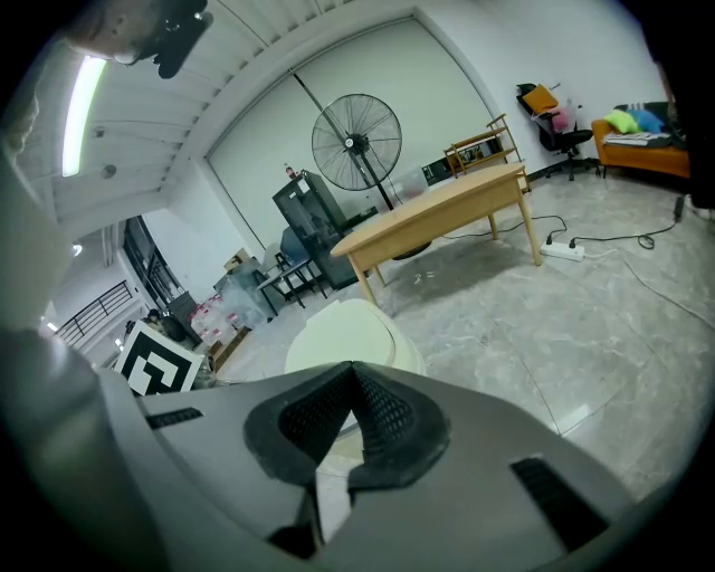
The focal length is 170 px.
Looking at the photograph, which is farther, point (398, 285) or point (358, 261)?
point (398, 285)

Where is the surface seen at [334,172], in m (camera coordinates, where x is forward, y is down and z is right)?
(1.279, -0.934, -0.167)

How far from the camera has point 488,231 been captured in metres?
1.02

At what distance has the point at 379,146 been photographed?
1095 mm

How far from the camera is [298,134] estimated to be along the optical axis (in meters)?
1.57

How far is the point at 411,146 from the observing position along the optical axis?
151.8cm

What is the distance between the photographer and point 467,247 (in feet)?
3.37

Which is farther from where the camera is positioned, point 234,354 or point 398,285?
point 234,354

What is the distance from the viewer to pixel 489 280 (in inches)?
27.20

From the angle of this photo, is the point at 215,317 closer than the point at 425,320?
No

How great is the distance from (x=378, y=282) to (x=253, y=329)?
6.369 ft

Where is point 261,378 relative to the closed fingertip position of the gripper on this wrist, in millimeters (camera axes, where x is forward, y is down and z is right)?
(924, 634, -656)

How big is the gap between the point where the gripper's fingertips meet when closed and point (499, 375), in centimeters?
56.4

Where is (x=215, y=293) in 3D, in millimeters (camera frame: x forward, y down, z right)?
(2350, 177, -2323)

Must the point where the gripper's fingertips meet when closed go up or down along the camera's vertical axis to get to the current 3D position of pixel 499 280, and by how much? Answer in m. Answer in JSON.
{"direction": "up", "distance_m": 0.061}

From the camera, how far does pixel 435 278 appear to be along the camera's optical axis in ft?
3.16

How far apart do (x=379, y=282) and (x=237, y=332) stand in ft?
6.86

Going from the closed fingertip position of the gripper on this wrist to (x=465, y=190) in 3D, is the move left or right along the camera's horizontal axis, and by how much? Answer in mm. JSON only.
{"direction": "right", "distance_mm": 399}

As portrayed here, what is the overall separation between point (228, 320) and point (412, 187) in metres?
2.87

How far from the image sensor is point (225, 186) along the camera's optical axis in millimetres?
1940

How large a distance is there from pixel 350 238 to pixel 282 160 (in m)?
1.78

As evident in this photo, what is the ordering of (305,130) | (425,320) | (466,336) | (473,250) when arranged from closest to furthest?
(466,336), (425,320), (473,250), (305,130)

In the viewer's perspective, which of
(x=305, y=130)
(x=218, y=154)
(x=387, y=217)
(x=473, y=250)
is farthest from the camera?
(x=218, y=154)

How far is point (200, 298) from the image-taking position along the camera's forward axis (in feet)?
9.37

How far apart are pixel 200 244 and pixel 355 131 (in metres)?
2.88

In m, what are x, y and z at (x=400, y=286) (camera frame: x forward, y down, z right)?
(1.110, 0.026, 0.310)

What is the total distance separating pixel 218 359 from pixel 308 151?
106.79 inches
